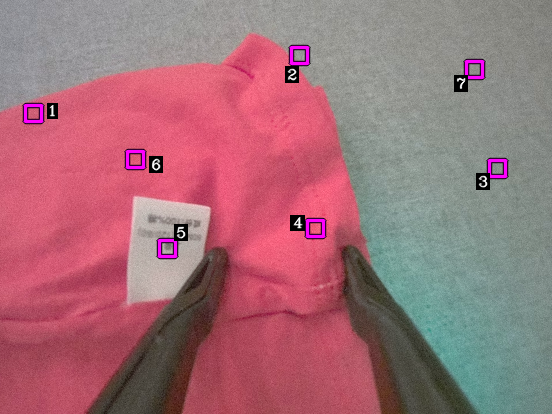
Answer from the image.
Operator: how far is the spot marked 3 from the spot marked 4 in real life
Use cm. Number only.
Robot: 9.3
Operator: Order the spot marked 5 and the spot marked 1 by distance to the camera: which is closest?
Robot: spot marked 5
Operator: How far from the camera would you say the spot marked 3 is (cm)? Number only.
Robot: 12.5
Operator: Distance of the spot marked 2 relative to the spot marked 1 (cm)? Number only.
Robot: 12.1
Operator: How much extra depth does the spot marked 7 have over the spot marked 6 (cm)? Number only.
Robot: 3.5
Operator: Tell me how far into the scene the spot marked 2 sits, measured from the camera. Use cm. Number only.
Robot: 14.1
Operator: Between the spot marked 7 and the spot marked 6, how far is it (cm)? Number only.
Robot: 16.5
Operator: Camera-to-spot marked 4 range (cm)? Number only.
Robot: 9.7
